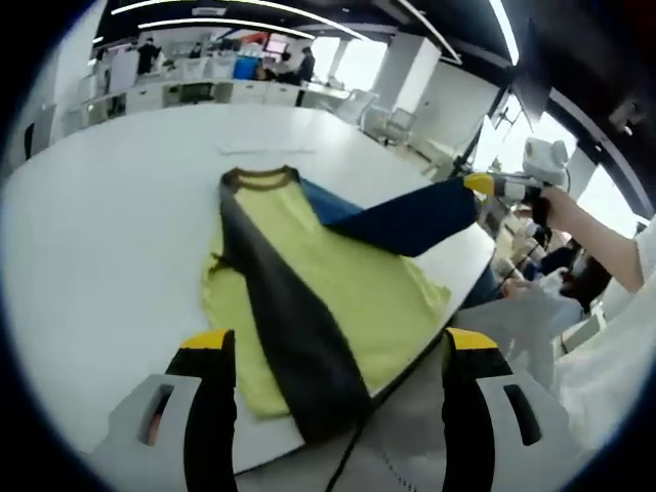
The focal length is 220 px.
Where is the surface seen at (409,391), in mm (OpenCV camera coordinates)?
(95, 198, 222)

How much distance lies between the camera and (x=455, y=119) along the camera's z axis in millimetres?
3699

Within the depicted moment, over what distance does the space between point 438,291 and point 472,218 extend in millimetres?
142

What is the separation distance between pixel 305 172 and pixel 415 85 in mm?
4524

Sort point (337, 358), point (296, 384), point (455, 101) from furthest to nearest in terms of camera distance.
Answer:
point (455, 101) → point (337, 358) → point (296, 384)

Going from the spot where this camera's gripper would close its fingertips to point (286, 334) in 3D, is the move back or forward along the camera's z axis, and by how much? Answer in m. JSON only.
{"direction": "forward", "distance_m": 0.091}

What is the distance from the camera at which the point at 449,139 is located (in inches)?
156.78

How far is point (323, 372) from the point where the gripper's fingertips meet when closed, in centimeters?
11.5

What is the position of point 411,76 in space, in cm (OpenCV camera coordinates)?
(147.0, -322.0, 320.6)

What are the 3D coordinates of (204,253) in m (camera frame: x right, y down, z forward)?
(-0.182, 0.019, 0.259)

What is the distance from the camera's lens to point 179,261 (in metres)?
0.234

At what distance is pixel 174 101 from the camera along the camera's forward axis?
1906 millimetres

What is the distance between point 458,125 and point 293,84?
11.774ft

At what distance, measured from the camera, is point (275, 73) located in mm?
1895

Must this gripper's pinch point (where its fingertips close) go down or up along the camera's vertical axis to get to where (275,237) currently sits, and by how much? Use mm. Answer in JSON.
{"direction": "up", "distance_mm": 54}

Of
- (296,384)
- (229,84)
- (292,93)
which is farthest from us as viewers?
(292,93)

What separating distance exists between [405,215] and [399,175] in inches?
17.94

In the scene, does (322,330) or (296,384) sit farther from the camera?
(322,330)

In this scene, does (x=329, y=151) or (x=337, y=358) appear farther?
(x=329, y=151)

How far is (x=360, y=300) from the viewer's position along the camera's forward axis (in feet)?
0.968

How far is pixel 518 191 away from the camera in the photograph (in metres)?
0.225

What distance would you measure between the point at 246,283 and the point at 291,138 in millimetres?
563

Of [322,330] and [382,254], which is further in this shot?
[382,254]

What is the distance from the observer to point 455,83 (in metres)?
3.353

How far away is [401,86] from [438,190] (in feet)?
14.399

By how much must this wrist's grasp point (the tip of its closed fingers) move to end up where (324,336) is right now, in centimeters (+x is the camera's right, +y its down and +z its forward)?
(-1.2, 6.0, 10.5)

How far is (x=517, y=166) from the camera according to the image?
2443 millimetres
